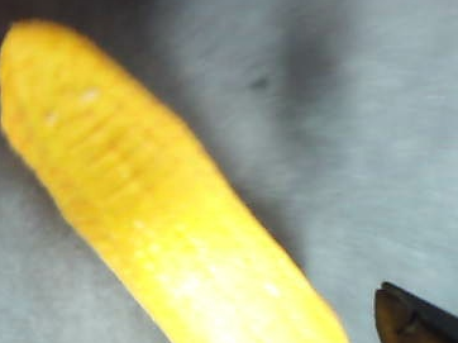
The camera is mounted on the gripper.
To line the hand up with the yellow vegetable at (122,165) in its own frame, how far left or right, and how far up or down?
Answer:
1.5 centimeters to the left / 2.9 centimeters up.
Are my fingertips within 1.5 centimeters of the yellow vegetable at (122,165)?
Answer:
Nope.
